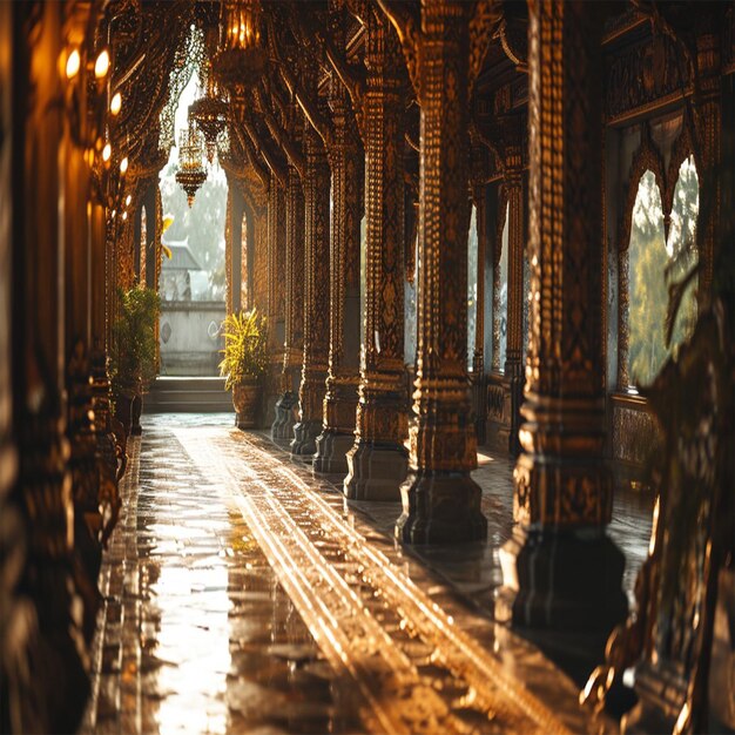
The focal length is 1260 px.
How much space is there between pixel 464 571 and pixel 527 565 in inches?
67.1

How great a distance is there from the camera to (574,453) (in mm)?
6602

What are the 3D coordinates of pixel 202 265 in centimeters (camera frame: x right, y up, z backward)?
(-823, 506, -6291)

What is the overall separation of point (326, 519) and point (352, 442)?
344 cm

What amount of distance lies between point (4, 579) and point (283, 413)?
16590 millimetres

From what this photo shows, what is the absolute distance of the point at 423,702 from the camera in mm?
5312

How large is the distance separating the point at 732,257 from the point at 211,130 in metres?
13.6

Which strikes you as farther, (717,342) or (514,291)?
(514,291)

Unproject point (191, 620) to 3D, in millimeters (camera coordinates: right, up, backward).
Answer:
(-946, -1363, -6797)

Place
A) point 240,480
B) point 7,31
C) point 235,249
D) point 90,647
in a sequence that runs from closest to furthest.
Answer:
point 7,31
point 90,647
point 240,480
point 235,249

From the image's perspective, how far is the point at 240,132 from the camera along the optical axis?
1873 cm

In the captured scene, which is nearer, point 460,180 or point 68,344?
point 68,344

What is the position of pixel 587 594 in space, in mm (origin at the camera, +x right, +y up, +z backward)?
(1136, -1173, -6512)

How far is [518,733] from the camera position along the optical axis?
16.1 ft

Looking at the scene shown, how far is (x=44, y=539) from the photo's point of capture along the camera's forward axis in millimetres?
3285

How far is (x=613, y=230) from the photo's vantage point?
536 inches

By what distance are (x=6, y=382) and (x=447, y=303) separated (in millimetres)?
7140

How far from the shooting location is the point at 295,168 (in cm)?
1767

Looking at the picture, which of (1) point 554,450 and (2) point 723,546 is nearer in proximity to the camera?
(2) point 723,546

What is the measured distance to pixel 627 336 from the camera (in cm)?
1351

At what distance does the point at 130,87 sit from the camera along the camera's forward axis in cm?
1513

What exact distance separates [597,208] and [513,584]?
2.04m

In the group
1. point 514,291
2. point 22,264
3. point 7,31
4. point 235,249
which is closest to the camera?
point 7,31
